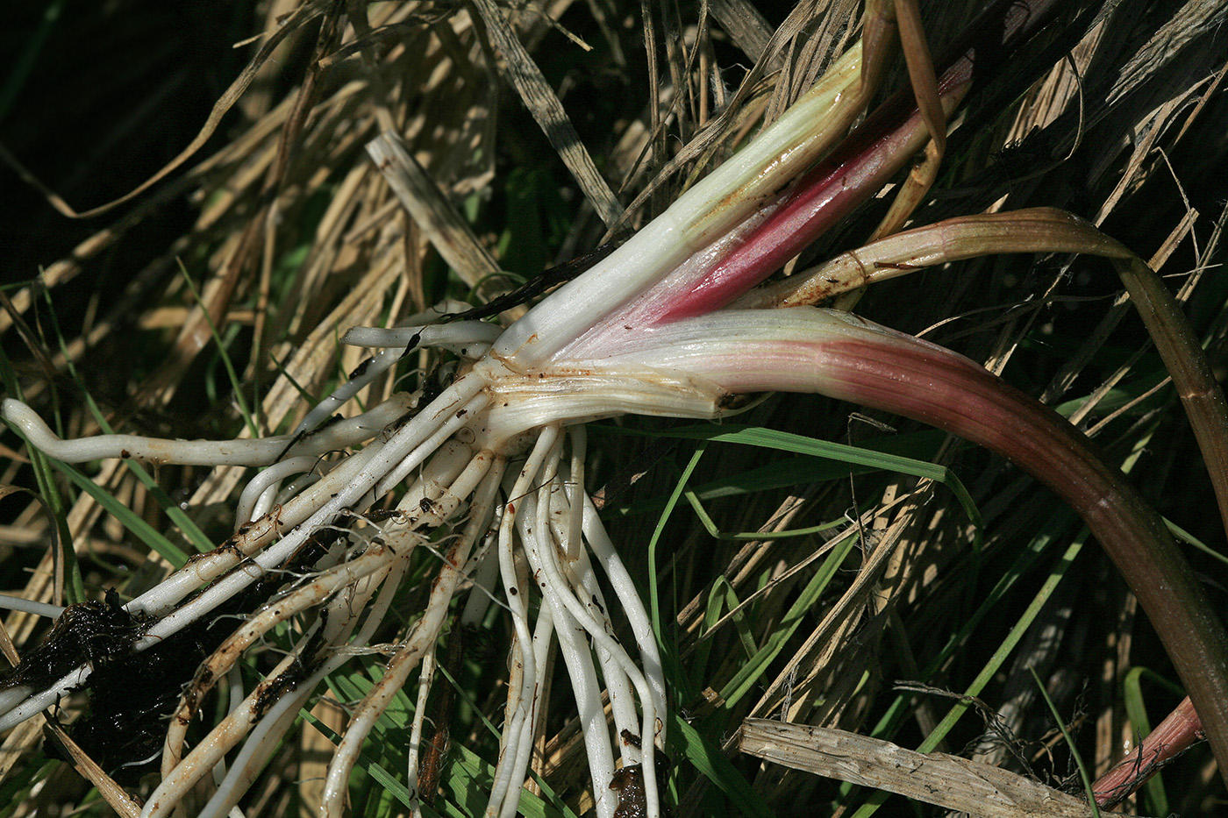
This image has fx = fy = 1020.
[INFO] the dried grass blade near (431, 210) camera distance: 197 millimeters.
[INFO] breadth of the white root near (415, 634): 4 millimeters.
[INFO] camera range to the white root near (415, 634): 153 millimeters.
